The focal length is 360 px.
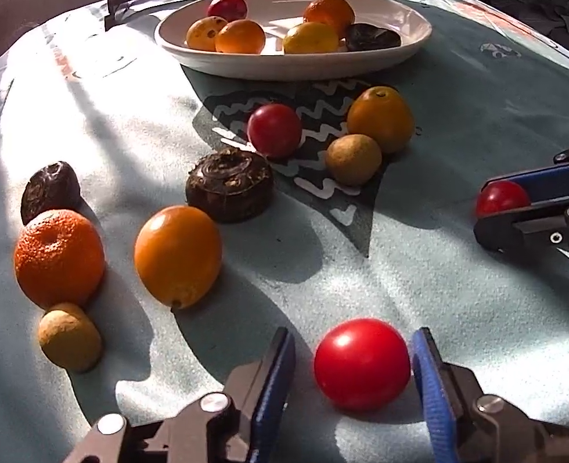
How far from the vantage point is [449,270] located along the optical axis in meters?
0.143

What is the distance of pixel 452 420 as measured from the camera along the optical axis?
63 mm

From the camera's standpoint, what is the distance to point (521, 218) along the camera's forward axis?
0.128m

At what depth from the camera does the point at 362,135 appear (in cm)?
17.4

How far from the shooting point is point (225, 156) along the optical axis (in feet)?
0.550

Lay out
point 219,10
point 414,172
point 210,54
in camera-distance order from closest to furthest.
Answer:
point 414,172 → point 210,54 → point 219,10

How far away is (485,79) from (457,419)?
311 millimetres

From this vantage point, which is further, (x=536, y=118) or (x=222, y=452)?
(x=536, y=118)

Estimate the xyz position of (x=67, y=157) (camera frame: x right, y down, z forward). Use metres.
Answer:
(-0.152, -0.050, 0.209)

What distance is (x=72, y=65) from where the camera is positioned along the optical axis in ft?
1.029

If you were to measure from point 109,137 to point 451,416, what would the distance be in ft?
0.801

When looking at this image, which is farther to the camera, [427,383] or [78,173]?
[78,173]

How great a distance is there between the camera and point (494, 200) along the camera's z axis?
0.145 metres

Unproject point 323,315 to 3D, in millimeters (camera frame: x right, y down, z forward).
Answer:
(15, 32, 135)

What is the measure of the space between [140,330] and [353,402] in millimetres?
88

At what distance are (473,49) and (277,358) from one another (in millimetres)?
364

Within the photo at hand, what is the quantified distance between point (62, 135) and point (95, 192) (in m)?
0.089

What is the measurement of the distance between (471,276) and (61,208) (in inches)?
8.21

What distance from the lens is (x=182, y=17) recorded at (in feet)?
1.025

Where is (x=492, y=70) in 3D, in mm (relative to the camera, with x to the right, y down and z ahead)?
(195, -163, 282)

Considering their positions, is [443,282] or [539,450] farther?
[443,282]

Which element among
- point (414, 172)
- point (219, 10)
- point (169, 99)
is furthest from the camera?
point (219, 10)

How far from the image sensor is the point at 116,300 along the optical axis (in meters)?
0.142
